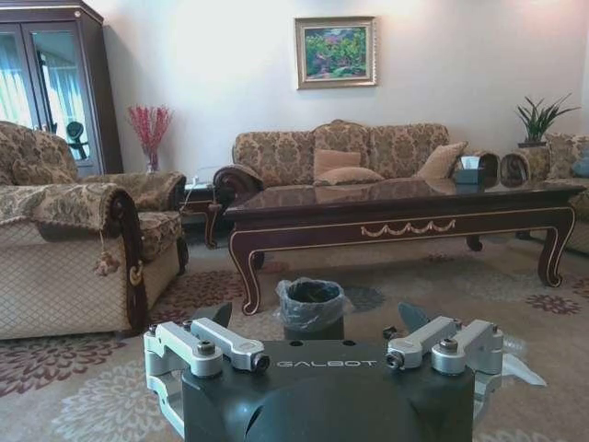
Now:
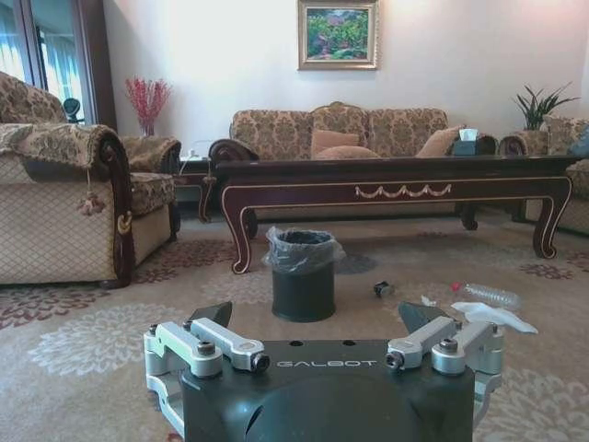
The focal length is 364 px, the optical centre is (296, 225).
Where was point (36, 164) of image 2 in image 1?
[50, 228]
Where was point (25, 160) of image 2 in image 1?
[40, 225]
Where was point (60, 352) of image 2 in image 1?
[82, 420]
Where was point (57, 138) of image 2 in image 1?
[69, 202]
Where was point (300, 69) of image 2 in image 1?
[300, 88]
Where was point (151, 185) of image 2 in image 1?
[160, 230]
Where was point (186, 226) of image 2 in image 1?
[193, 254]
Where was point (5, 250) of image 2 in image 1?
[21, 306]
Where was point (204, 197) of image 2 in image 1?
[210, 224]
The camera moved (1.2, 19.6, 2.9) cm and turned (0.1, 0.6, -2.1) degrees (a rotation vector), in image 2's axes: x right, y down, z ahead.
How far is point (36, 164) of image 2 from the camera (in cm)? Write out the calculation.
Same point in image 1: (50, 228)
Lens distortion: small
Corrected for the turn = (50, 228) rotated by (-0.1, -0.6, 2.1) degrees = (44, 220)
Parallax in y = 220 - 164 = 56 px
Pixels from centre = 220 - 225 = -5 px
Depth = (focal length * move down - pixels from centre * move ahead) / parallax = (364 * 19.6 - (-5) * 2.9) / 56 = (7134.4 - (-14.5)) / 56 = 7148.9 / 56 = 127.7 cm
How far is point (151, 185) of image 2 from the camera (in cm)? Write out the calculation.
Same point in image 1: (160, 230)
Lens distortion: small
Corrected for the turn = (160, 230) rotated by (-0.1, -0.6, 2.1) degrees = (156, 226)
Parallax in y = 226 - 185 = 41 px
Pixels from centre = 226 - 225 = 1 px
Depth = (focal length * move down - pixels from centre * move ahead) / parallax = (364 * 19.6 - 1 * 2.9) / 41 = (7134.4 - 2.9) / 41 = 7131.5 / 41 = 173.9 cm
